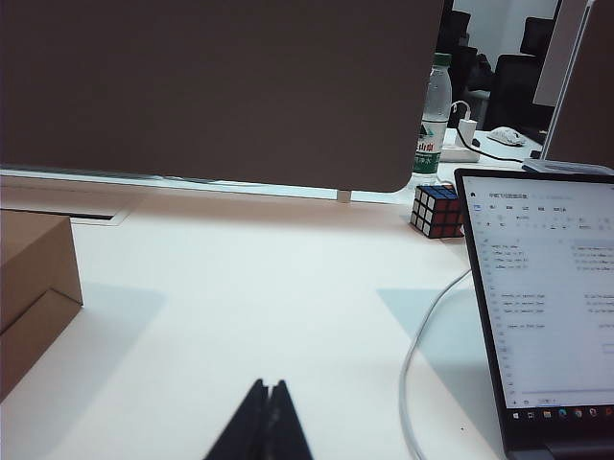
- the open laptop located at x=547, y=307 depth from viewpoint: 30.8 centimetres
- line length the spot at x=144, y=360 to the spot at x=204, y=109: 38.4 centimetres
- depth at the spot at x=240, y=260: 50.0 centimetres
